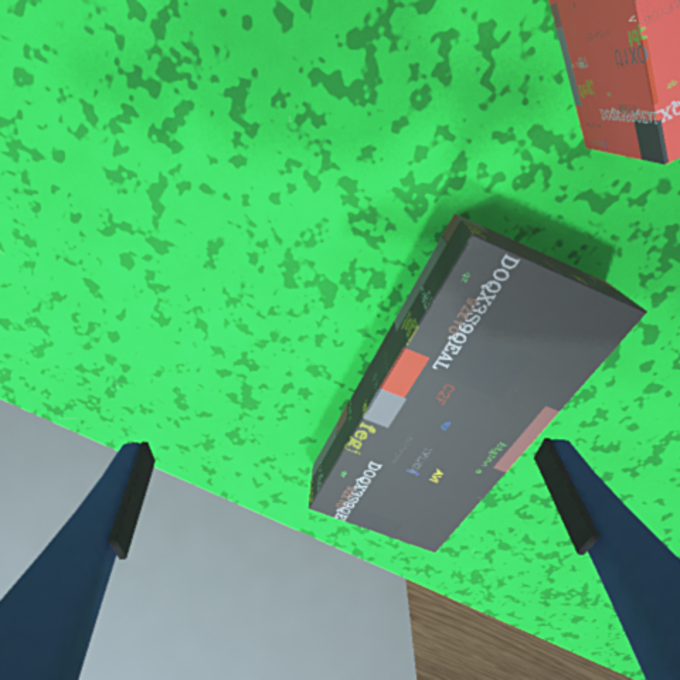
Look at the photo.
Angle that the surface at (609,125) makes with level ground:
90°
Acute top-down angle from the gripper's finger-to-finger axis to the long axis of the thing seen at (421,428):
68°
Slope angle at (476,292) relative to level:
0°
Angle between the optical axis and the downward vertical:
28°
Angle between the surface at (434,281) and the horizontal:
89°
